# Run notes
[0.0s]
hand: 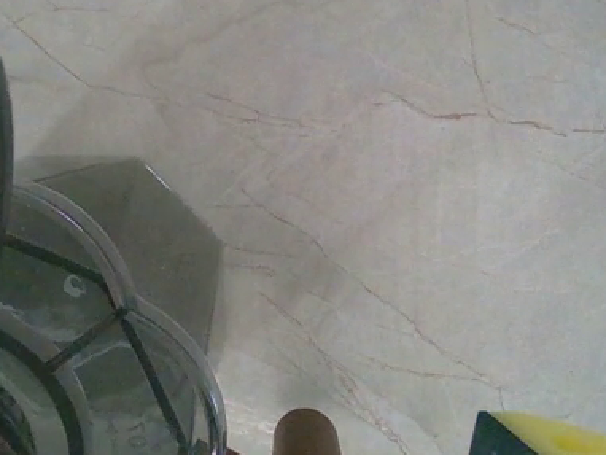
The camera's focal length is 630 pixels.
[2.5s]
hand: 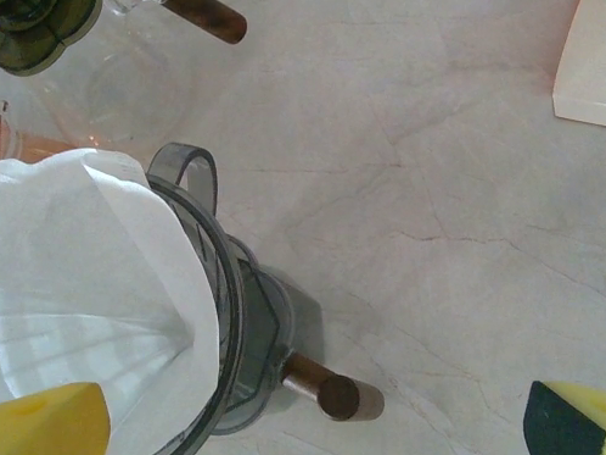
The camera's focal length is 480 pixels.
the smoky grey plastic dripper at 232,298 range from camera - 146 mm
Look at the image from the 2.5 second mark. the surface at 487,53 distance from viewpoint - 327 mm
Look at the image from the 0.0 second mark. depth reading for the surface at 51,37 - 183 mm
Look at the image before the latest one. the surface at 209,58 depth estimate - 188 mm
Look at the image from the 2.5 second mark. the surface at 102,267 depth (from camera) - 178 mm
